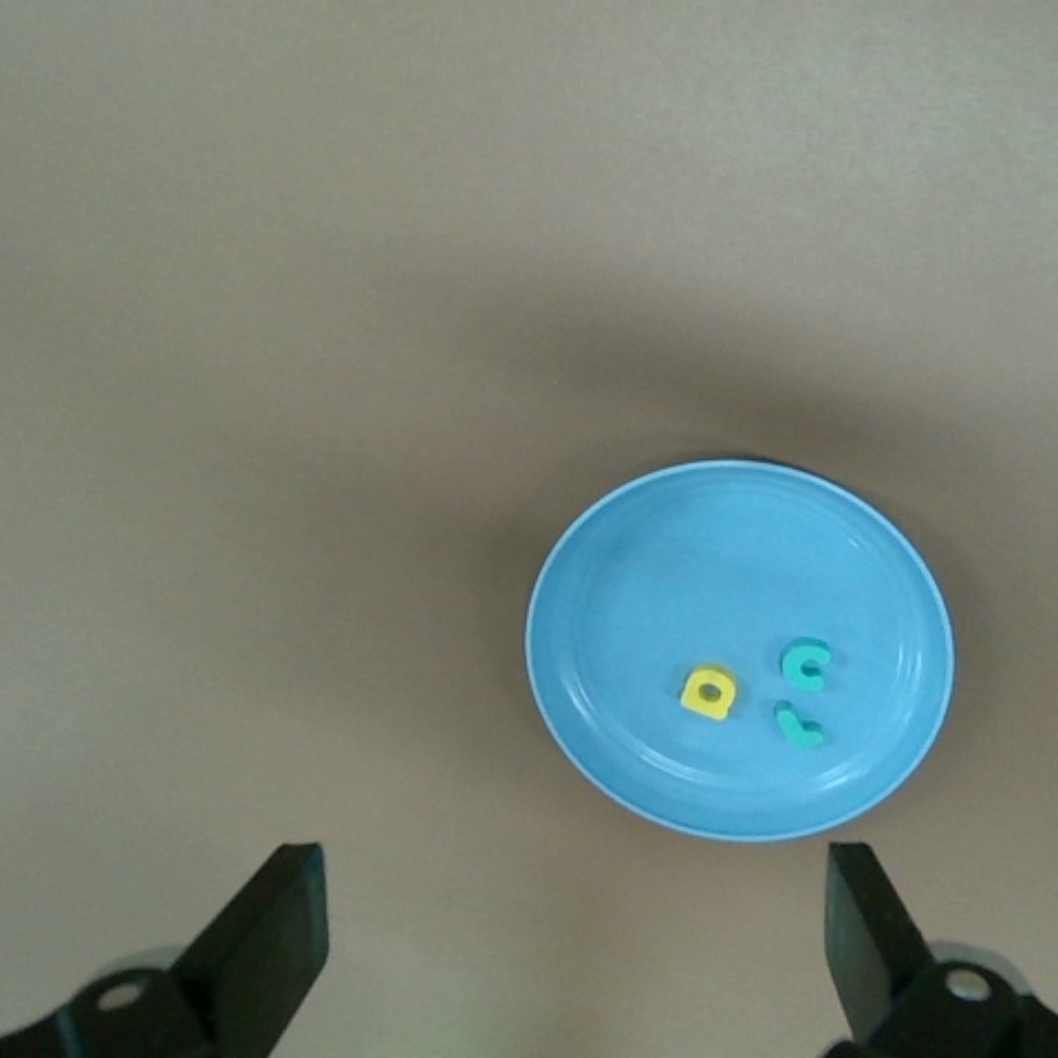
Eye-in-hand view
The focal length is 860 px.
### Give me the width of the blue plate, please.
Around 20 cm

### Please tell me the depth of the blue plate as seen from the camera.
Around 40 cm

